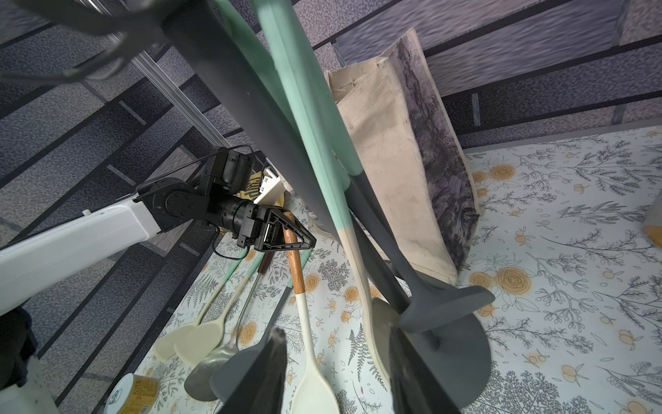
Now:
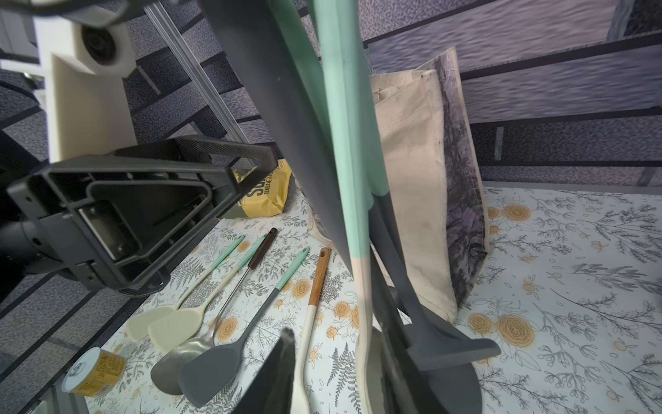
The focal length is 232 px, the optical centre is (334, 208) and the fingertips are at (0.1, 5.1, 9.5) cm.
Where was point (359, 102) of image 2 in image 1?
[313, 101]
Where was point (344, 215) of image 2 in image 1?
[324, 197]
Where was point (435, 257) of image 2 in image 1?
[427, 228]
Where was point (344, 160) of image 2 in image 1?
[313, 151]
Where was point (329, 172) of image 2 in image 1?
[305, 162]
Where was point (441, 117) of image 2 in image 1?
[402, 98]
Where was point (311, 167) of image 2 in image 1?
[293, 165]
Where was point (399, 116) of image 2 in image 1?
[365, 105]
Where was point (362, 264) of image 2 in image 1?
[347, 235]
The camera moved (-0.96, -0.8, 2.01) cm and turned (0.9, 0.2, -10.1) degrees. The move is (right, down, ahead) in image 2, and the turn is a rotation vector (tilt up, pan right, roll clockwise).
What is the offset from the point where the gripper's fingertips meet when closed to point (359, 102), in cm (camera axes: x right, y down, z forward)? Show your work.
Match in image 1: (313, 101)
Lens distortion: small
Without the rotation = (313, 101) rotated by (-0.9, -0.2, 10.1) degrees = (331, 103)
Shift in x = 331 - 359 = -28 px
Pixels from centre = 331 - 334 = -3 px
Depth = (focal length * move right - pixels from centre * move ahead) / shift = (232 * (-0.96) - (-3) * 2.01) / (-28) = (-222.72 - (-6.03)) / (-28) = -216.69 / (-28) = 7.7 cm
Right of the camera ~ 0.8 cm
Down from the camera ~ -3.3 cm
Offset = (right, down, depth) - fingertips = (0.8, -3.3, 7.7) - (0.1, 5.1, 9.5) = (0.7, -8.4, -1.8) cm
Between the fingers? no
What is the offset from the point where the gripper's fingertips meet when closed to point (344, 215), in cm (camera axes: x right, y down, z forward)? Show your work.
Match in image 1: (324, 197)
Lens distortion: small
Without the rotation = (324, 197) rotated by (-0.9, -0.2, 10.1) degrees = (325, 199)
Shift in x = 325 - 344 = -19 px
Pixels from centre = 325 - 334 = -9 px
Depth = (focal length * move right - pixels from centre * move ahead) / shift = (232 * (-0.96) - (-9) * 2.01) / (-19) = (-222.72 - (-18.09)) / (-19) = -204.63 / (-19) = 10.8 cm
Right of the camera = (x - centre x) * depth / focal length = (344 - 334) * 10.8 / 232 = 0.5 cm
Down from the camera = (y - centre y) * depth / focal length = (215 - 208) * 10.8 / 232 = 0.3 cm
Offset = (right, down, depth) - fingertips = (0.5, 0.3, 10.8) - (0.1, 5.1, 9.5) = (0.4, -4.8, 1.3) cm
Between the fingers? no
